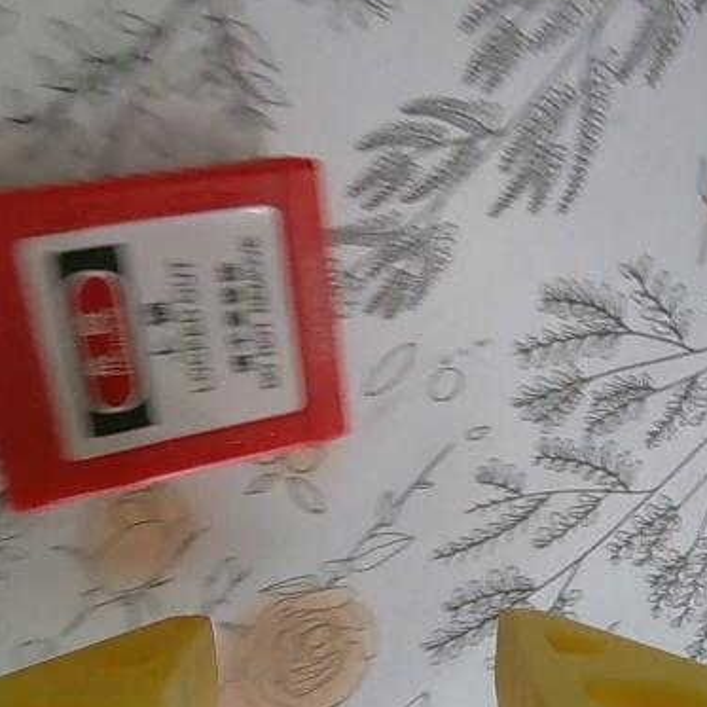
The sideways and vertical offset from the gripper's axis to the small red padlock at x=141, y=349 is 2.6 cm left and 3.5 cm up.
